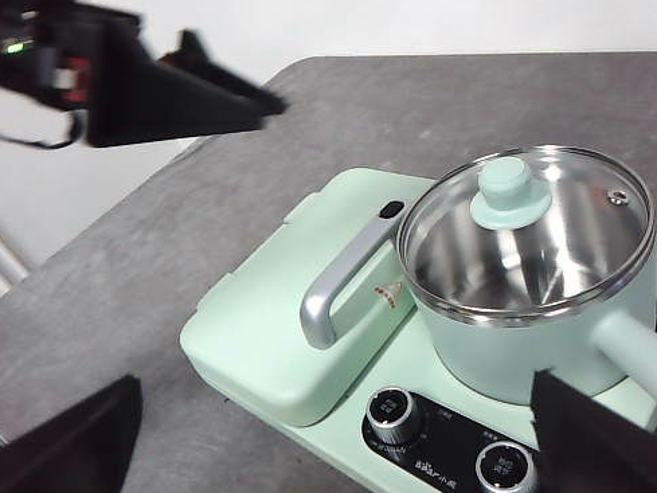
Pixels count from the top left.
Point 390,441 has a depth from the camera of 40.1 cm.
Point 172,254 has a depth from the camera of 79.3 cm.
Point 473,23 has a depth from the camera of 87.5 cm.
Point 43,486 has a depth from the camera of 8.9 cm.
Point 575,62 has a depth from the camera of 77.8 cm.
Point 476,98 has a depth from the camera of 80.6 cm.
